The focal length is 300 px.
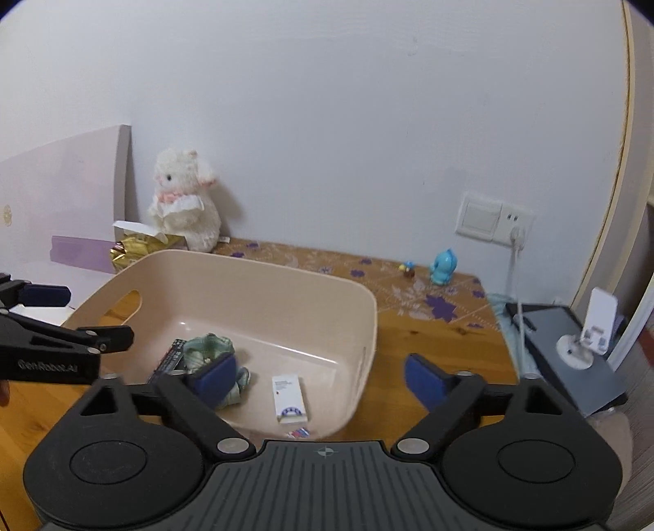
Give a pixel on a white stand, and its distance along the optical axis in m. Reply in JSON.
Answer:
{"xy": [572, 347], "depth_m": 0.467}

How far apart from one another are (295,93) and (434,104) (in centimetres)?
27.2

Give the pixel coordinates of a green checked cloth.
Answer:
[208,351]

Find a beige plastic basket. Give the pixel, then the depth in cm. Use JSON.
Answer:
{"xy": [254, 273], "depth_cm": 36.4}

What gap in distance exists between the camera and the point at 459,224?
1.954ft

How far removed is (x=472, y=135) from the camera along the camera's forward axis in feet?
1.64

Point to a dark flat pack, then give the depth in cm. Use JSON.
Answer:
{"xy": [167, 360], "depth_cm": 33.2}

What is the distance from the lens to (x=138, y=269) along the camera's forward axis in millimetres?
342

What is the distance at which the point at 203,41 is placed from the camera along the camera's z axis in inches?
18.28

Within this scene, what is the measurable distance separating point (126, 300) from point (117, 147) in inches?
15.92

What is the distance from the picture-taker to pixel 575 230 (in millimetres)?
540

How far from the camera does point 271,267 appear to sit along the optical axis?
0.35 m

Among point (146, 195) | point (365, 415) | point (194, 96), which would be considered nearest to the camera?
point (365, 415)

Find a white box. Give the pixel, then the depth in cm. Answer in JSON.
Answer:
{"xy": [289, 398], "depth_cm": 31.6}

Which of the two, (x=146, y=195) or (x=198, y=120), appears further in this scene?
(x=146, y=195)

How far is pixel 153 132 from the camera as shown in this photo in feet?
1.93

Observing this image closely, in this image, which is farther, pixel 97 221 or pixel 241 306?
pixel 97 221

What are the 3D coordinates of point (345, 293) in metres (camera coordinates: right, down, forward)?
(0.024, 0.009, 0.344)

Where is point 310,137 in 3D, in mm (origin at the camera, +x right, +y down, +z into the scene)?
(-27, -295, 560)

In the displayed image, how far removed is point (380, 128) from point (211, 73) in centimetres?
38.3

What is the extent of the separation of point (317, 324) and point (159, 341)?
226 millimetres

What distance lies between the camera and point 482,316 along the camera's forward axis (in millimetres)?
503
